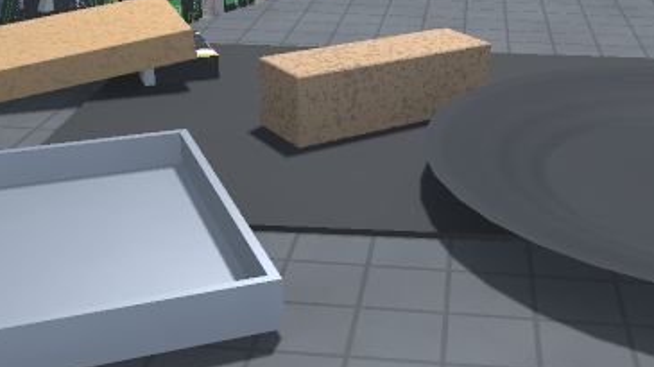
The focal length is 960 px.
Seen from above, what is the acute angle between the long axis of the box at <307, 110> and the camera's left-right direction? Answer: Around 32°
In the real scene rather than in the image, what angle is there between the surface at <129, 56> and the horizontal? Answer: Around 90°
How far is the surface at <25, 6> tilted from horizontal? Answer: Around 68°
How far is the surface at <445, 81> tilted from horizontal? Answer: Around 90°
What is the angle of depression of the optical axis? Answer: Around 24°
